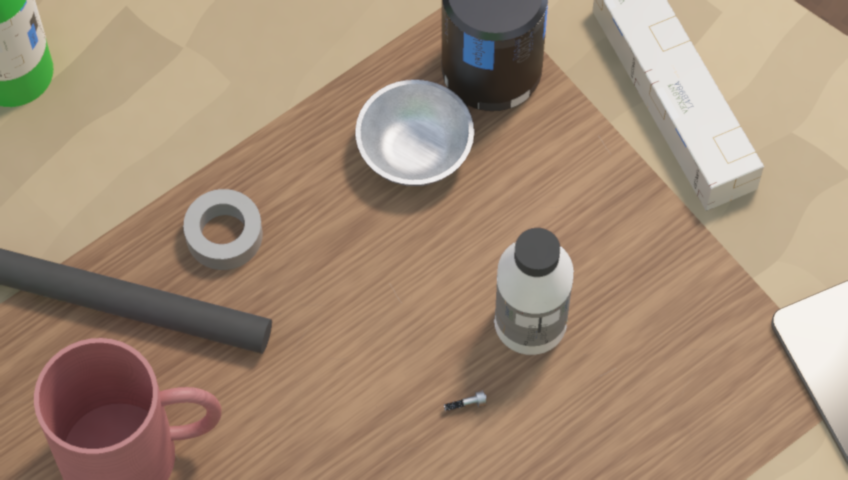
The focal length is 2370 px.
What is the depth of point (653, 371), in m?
1.631
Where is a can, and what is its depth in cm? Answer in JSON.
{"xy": [493, 50], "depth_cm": 163.3}
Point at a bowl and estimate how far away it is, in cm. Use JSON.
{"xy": [414, 132], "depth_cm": 170.6}
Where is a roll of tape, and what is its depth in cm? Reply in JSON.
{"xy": [216, 208], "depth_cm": 167.2}
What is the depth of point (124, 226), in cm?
168.0
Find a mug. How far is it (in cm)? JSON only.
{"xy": [109, 410], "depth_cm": 161.6}
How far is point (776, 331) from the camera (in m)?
1.636
